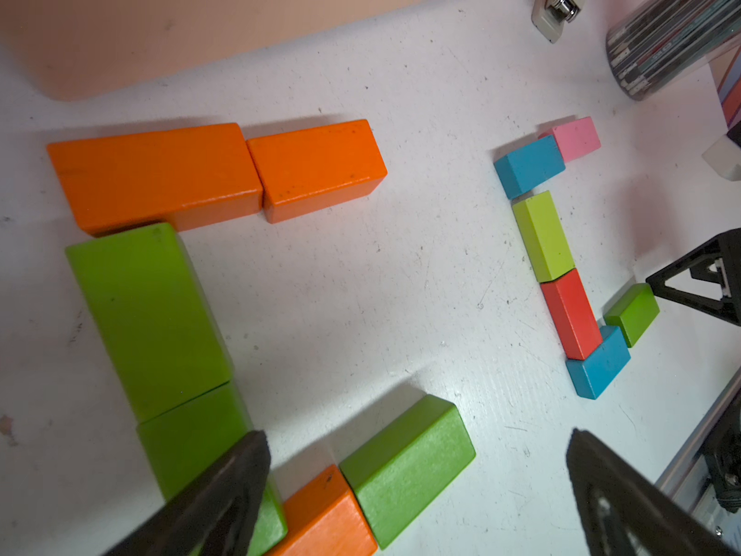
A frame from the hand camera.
hand-frame displacement to the green block at (409, 462) (cm; count left and up and forward as positive) = 0.2, -4.9, 2.8
TCP correction for the blue block at (535, 163) (cm; use signs: + is left and up) = -9.0, 5.2
alignment offset from the gripper axis to the orange block at (180, 176) (cm; positive means left and up) = 8.7, 6.6
